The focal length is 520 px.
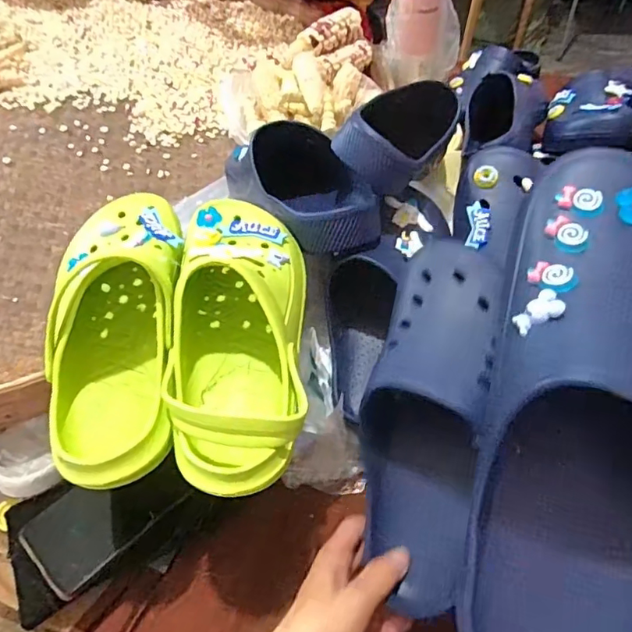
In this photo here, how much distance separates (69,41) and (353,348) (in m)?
0.914

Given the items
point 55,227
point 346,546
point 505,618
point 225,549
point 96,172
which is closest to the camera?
point 505,618

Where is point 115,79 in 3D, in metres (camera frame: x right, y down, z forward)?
(-0.364, -0.429, 0.941)

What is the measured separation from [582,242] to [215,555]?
16.25 inches

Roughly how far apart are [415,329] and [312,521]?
235 millimetres

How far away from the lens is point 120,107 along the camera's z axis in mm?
900

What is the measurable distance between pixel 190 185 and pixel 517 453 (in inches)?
25.20

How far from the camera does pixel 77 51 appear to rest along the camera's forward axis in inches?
39.24

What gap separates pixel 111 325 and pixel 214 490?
0.680ft

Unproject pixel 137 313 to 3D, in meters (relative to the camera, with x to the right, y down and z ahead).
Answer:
(-0.172, -0.003, 0.498)

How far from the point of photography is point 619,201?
289 millimetres

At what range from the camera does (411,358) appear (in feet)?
1.291

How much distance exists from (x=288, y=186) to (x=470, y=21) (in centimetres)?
202.6

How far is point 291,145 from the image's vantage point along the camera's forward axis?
61.8 centimetres

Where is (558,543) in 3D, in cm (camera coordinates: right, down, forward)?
(12.9, 12.1, 27.6)

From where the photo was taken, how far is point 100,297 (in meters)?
0.502

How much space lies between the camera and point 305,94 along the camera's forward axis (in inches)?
29.66

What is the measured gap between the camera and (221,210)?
1.683 feet

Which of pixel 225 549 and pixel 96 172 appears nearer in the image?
pixel 225 549

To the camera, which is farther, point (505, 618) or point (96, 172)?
point (96, 172)

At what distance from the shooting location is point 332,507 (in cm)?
52.0

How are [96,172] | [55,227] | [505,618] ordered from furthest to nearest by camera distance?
[96,172]
[55,227]
[505,618]

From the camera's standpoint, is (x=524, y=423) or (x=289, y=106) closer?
(x=524, y=423)
